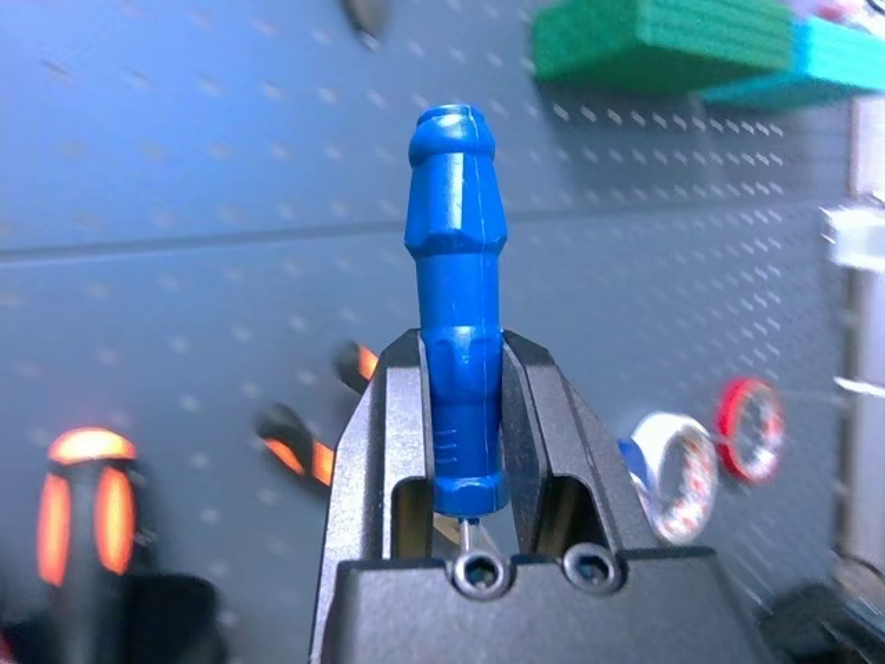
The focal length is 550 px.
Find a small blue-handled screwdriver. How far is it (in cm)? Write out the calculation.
Location: (457, 227)
Edge pixels: (456, 105), (456, 516)
Size in pixels = 516 - 105 = 411 px
Real size ≈ 8.9 cm
Depth = focal length · real size / size in pixels = 550 · 8.9 / 411 = 11.9 cm
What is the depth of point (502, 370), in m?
0.12
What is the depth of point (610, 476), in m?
0.08
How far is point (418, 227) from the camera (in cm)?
12.0
